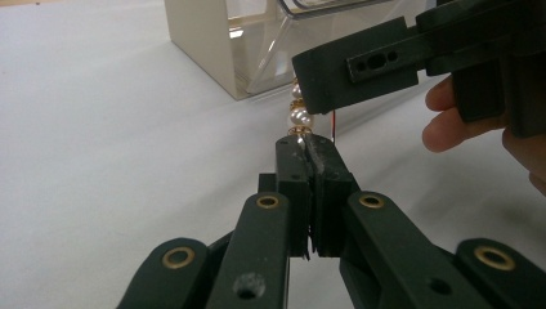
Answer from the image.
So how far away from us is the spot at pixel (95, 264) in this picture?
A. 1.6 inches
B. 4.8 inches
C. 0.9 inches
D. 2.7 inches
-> B
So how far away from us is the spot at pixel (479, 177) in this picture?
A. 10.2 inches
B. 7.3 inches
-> B
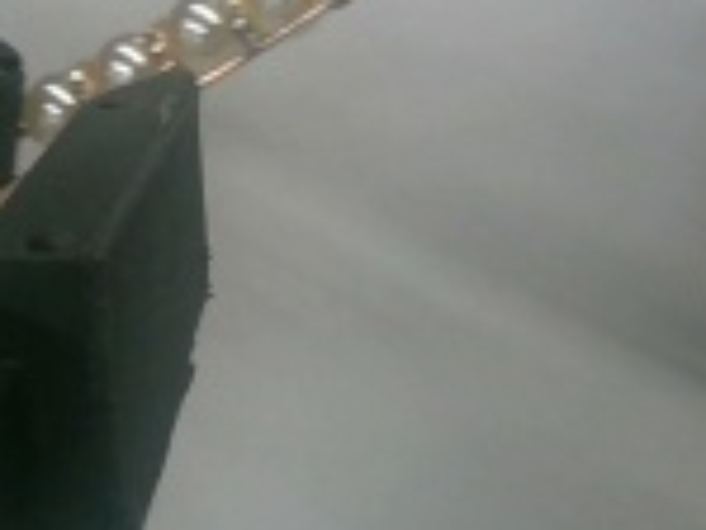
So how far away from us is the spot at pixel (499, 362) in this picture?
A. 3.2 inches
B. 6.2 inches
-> B
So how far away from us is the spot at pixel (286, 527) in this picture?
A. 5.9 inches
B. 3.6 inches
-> A
